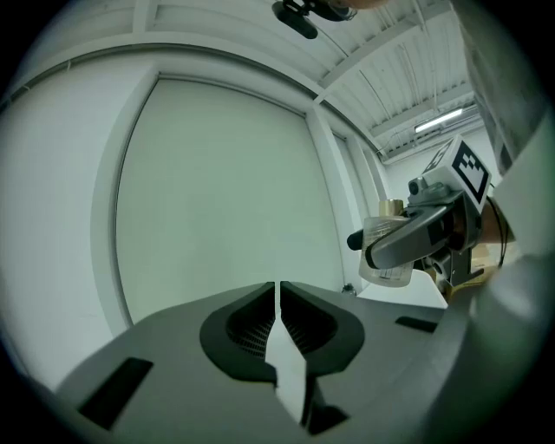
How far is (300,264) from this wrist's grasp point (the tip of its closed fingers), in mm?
801

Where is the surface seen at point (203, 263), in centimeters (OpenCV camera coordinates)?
(-33.9, 19.3, 53.7)

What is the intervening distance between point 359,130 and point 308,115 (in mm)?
1321

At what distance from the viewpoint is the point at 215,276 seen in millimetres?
555

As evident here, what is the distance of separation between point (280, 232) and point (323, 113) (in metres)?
1.583

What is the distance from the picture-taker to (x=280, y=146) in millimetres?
964

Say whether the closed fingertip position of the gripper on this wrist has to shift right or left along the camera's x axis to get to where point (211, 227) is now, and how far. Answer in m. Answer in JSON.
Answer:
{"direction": "left", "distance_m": 0.327}

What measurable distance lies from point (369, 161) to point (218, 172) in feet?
9.285

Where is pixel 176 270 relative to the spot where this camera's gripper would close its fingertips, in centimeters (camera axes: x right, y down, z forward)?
(-44.5, 16.3, 35.4)

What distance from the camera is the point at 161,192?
1.572 feet

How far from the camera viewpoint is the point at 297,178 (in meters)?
1.002

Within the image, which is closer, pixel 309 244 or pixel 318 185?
pixel 309 244

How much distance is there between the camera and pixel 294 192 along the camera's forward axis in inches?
37.30

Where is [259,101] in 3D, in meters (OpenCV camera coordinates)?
(-0.165, -1.106, 0.950)

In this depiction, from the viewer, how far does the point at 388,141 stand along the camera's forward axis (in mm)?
2276

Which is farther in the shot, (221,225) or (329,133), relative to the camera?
(329,133)

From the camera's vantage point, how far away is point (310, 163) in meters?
1.140

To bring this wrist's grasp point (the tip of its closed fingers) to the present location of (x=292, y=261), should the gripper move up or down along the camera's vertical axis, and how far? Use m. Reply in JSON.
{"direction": "down", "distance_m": 0.210}

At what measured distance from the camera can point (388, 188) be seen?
2434mm

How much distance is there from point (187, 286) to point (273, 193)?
0.697 m

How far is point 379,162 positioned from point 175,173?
377.4 centimetres

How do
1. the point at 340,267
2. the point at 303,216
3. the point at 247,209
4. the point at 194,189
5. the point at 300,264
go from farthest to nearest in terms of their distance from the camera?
the point at 340,267, the point at 303,216, the point at 300,264, the point at 247,209, the point at 194,189

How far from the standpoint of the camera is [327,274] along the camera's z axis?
100.3 cm

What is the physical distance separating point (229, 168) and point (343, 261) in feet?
4.040

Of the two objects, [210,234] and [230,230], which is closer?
[210,234]

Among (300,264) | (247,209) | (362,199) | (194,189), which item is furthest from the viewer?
(362,199)

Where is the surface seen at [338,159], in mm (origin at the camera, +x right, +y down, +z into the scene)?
(609, -620, 1170)
